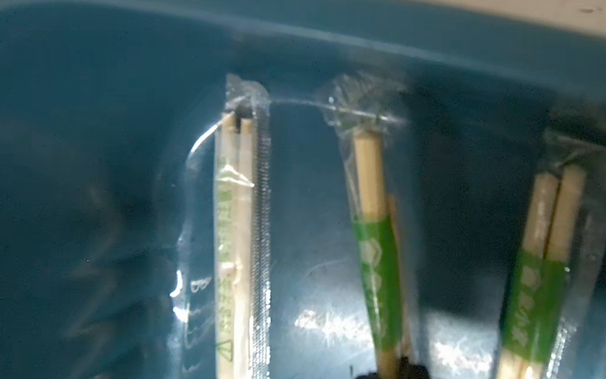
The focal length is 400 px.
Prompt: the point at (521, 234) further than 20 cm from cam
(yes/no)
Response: No

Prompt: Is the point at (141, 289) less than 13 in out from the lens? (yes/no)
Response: Yes

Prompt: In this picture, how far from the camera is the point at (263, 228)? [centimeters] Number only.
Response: 12.5

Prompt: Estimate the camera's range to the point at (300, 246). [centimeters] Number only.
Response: 12.2

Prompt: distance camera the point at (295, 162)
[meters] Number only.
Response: 0.116

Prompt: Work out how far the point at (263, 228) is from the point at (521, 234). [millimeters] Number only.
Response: 74

